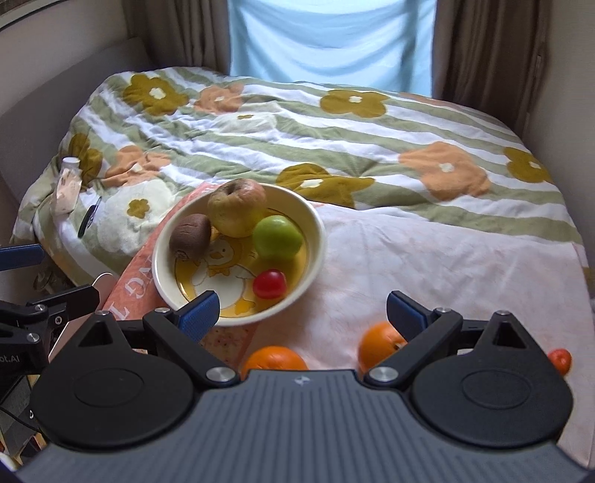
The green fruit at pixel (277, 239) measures 5.3 cm across.
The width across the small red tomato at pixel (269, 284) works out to 3.5 cm.
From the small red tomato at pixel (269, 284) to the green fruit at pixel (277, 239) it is 4.7 cm.
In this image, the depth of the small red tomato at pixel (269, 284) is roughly 26.8 cm.
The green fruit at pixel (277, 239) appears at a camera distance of 28.2 cm.
